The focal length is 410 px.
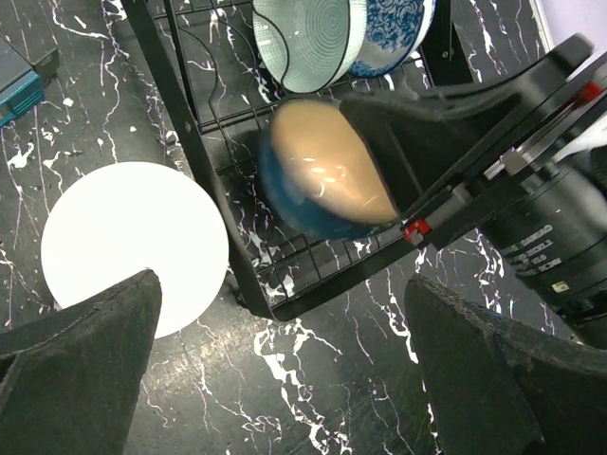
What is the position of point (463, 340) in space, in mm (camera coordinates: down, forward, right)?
(28, 102, 39)

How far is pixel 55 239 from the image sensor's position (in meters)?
0.243

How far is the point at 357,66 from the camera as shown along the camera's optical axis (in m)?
0.387

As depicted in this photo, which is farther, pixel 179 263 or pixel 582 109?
pixel 179 263

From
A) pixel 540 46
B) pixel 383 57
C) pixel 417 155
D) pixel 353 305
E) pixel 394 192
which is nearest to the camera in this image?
pixel 417 155

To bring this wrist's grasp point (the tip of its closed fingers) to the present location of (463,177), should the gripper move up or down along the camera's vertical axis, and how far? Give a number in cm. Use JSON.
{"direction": "up", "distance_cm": 4.1}

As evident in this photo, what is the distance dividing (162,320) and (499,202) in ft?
0.703

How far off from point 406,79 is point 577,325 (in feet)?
1.129

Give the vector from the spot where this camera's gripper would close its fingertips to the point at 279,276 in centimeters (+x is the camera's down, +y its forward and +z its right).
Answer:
(2.5, 22.1, -1.4)

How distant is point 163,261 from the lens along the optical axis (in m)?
0.276

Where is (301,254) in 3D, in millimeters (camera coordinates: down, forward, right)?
(25, 382, -2)

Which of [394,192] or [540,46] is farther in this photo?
[540,46]

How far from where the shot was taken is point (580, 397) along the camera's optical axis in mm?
62

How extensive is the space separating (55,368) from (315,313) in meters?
0.316

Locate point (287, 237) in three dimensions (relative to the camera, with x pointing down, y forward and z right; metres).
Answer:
(0.009, 0.377, -0.015)

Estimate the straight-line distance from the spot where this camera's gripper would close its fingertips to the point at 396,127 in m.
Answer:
0.110

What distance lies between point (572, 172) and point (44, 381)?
0.623ft

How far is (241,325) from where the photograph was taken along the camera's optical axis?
1.152 feet

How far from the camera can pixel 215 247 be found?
0.287 meters

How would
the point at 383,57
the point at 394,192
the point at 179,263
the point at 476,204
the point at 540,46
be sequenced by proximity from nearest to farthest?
the point at 476,204 < the point at 394,192 < the point at 179,263 < the point at 383,57 < the point at 540,46

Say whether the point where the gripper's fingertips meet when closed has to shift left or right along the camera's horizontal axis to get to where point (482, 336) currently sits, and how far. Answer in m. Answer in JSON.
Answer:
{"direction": "right", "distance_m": 0.048}

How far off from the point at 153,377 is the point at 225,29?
30.2cm

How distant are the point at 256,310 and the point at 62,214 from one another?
5.84 inches

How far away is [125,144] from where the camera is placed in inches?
12.53

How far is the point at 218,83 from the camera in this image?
1.172 feet

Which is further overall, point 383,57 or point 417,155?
point 383,57

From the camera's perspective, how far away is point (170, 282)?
277 mm
